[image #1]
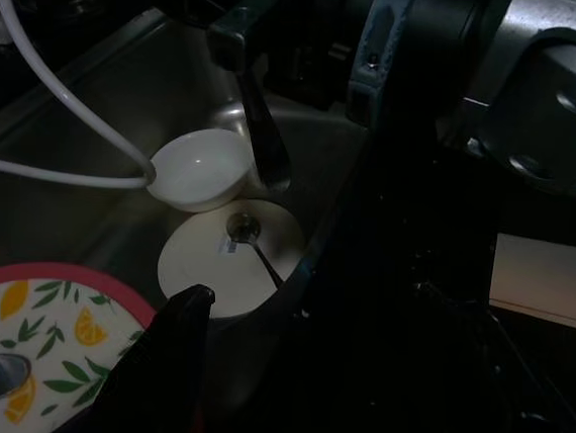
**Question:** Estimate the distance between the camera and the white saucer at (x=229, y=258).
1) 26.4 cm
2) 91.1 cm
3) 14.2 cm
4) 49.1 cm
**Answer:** 4

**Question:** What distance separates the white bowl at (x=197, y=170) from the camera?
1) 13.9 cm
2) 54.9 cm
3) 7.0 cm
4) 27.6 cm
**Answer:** 2

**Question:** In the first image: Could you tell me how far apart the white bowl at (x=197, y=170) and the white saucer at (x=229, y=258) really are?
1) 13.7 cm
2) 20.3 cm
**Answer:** 1

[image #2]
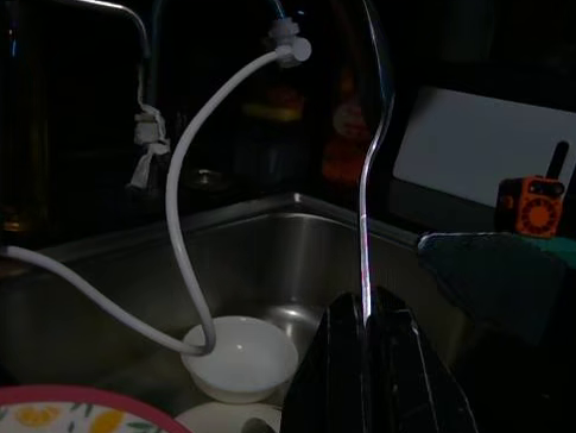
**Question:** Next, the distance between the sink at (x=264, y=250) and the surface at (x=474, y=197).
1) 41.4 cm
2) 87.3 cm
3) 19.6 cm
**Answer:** 1

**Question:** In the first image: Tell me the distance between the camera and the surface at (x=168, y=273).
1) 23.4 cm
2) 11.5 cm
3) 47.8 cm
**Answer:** 3

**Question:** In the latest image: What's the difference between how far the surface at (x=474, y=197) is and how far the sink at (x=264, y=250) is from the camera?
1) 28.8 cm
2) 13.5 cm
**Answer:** 2

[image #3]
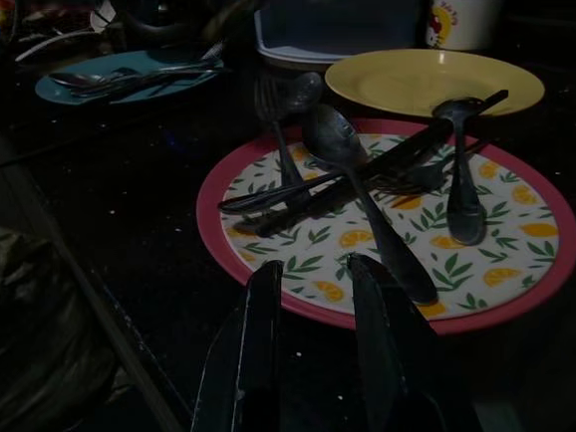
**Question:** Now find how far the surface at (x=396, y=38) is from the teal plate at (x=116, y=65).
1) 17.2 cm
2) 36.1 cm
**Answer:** 2

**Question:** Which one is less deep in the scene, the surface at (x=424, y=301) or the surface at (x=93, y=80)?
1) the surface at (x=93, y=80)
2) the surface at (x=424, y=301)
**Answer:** 2

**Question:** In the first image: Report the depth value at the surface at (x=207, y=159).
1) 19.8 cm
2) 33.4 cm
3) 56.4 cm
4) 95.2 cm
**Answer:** 3

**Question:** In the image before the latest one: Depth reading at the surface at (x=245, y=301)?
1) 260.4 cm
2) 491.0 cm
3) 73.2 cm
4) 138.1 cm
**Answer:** 3

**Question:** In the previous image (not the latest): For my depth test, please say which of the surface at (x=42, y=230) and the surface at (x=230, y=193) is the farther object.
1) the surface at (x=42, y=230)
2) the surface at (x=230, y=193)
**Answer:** 2

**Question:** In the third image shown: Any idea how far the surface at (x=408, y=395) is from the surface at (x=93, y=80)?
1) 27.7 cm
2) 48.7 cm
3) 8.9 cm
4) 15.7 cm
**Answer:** 2

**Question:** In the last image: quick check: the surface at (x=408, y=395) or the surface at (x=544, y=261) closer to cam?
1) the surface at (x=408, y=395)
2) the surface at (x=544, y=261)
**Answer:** 1

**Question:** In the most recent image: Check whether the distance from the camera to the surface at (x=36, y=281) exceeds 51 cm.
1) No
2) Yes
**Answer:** 2

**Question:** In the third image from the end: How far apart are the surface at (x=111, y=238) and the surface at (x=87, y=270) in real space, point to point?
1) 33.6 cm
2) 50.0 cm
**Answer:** 1

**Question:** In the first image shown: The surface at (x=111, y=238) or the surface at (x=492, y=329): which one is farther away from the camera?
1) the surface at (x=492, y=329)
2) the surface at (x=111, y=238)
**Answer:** 2

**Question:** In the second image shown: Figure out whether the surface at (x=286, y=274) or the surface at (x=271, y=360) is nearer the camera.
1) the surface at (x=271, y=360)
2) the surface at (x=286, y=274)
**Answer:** 1

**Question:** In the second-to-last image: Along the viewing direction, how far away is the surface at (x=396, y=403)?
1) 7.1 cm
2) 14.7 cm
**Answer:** 1

